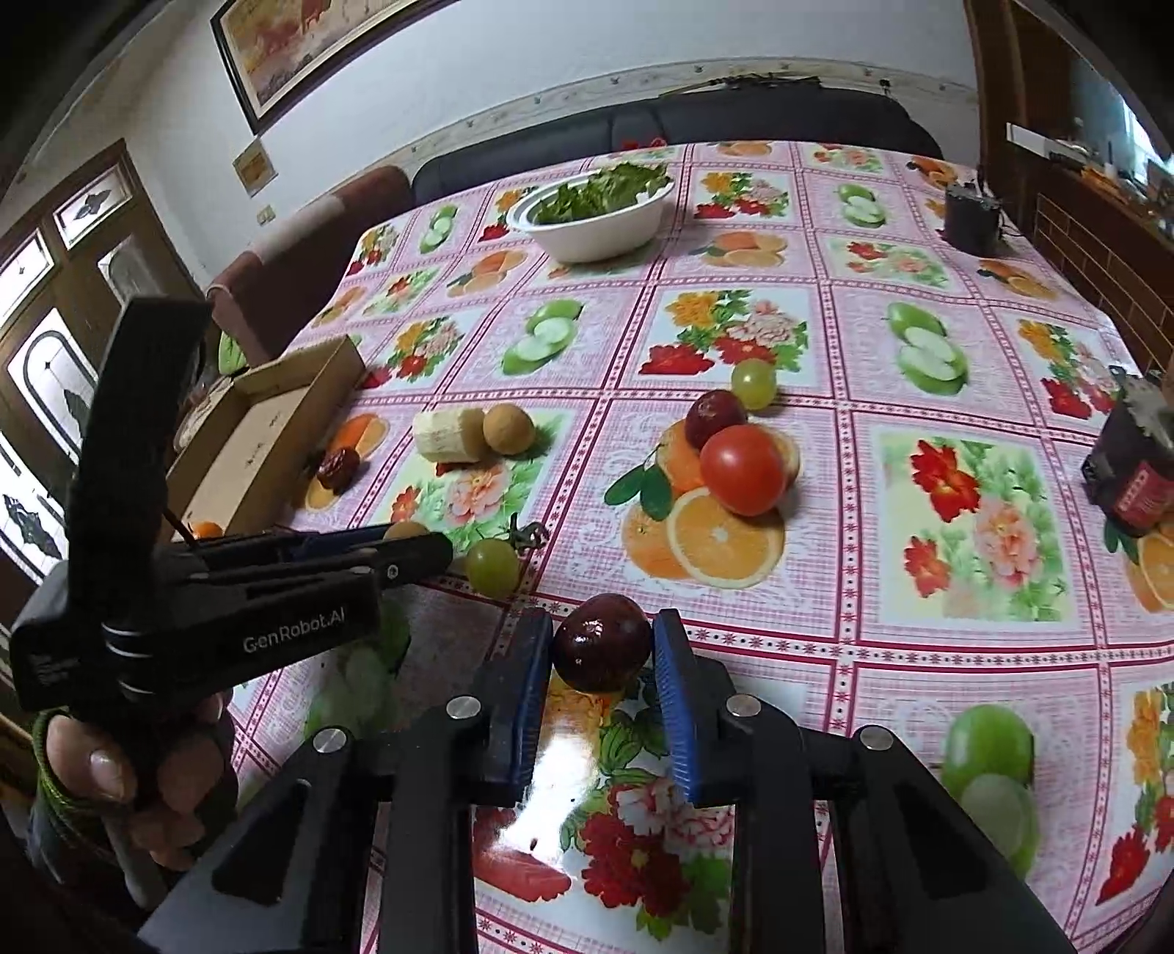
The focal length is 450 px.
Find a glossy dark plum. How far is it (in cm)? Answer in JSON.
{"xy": [602, 652], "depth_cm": 10.8}
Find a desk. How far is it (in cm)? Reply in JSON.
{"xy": [918, 588], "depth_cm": 13.3}
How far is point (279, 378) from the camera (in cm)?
35.9
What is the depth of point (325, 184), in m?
1.48
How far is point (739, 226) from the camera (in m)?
0.34
